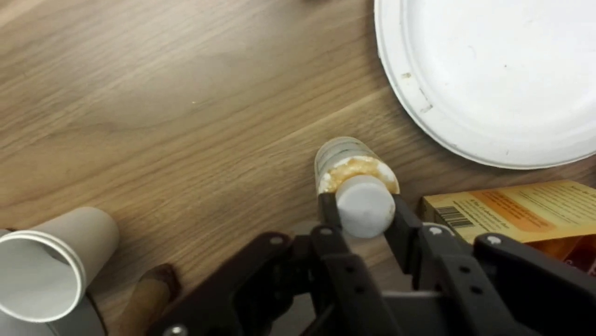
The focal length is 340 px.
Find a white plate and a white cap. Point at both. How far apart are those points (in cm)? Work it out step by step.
White plate: at (489, 59), depth ~ 23.2 cm
White cap: at (365, 201), depth ~ 14.9 cm
Difference across the image ~ 13.3 cm
Depth difference = 23.2 - 14.9 = 8.3 cm
Distance = sqrt(difference across the image**2 + depth difference**2) = sqrt(13.3**2 + 8.3**2) = 15.7 cm
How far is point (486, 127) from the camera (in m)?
0.239
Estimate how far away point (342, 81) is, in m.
0.237
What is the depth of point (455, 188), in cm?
25.8
